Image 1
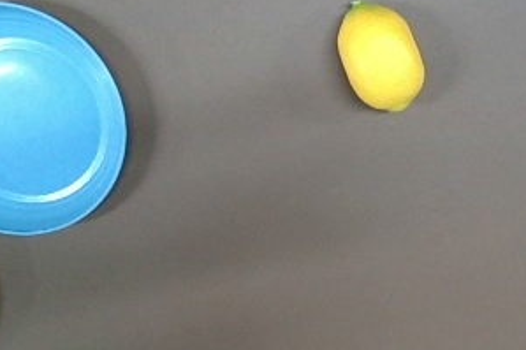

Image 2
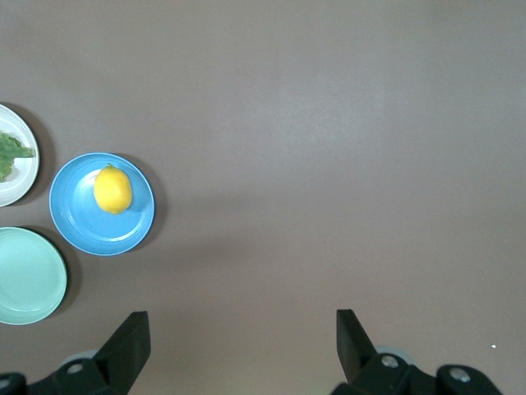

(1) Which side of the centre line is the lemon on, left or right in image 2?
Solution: left
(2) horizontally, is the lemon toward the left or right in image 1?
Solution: right
